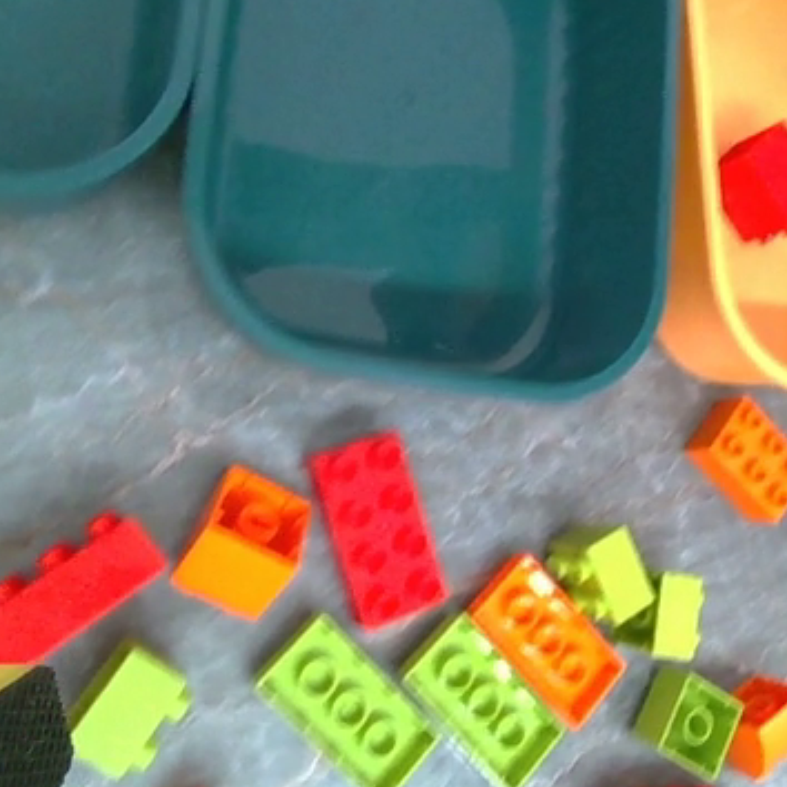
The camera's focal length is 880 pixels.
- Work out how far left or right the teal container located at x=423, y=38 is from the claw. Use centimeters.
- 2.8 cm to the left.
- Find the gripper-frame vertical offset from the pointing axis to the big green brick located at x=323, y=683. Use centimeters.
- It's 15.0 cm down.
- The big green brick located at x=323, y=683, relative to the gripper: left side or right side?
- Left, as far as I can tell.
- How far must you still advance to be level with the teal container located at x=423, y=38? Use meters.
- Approx. 0.306 m.
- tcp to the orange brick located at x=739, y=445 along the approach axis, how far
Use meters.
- Approximately 0.256 m.
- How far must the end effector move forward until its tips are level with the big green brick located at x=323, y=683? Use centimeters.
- 15.5 cm or so.
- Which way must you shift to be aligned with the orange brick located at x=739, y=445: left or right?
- Hmm, right.
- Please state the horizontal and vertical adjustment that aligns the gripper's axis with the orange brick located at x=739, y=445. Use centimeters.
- It's 10.6 cm to the right and 11.3 cm down.
